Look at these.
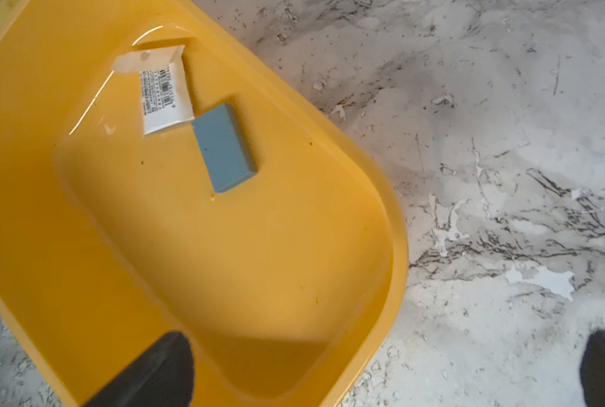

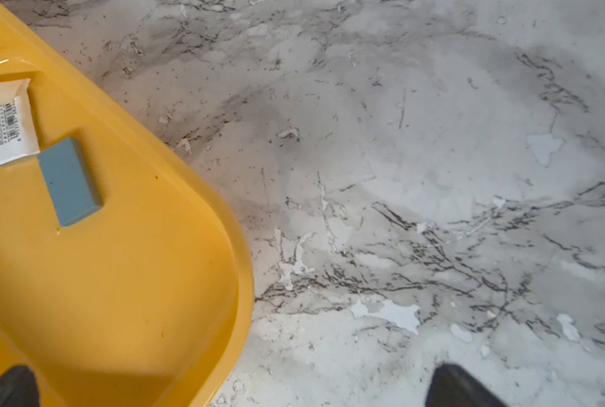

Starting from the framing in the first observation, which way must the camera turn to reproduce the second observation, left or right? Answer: right
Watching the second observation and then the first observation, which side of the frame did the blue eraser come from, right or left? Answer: left
